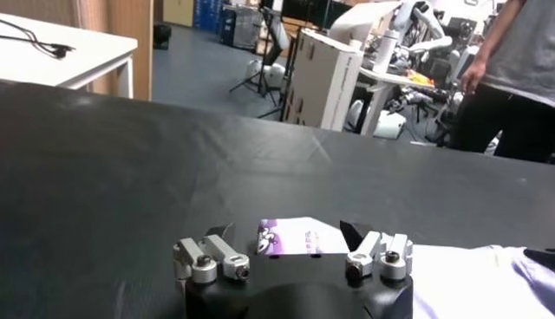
<question>Along the viewing direction, how far away is the spot at pixel <284, 247>?</question>
<answer>26.3 centimeters</answer>
<question>I want to know how far the spot at pixel <215, 169> is from the camera.</question>
<answer>37.3 centimeters</answer>
<question>Please determine how far apart the spot at pixel <128, 100> and the spot at pixel <70, 46> are.</question>
<answer>38.0 centimeters</answer>
<question>What distance separates the spot at pixel <250, 16> from the camera?</question>
<answer>559.5 centimeters</answer>
<question>Give the depth of the spot at pixel <345, 19> relative to the camera.</question>
<answer>259.9 centimeters</answer>
<question>Distance of the spot at pixel <128, 100> from the lens?</question>
<answer>50.3 centimeters</answer>
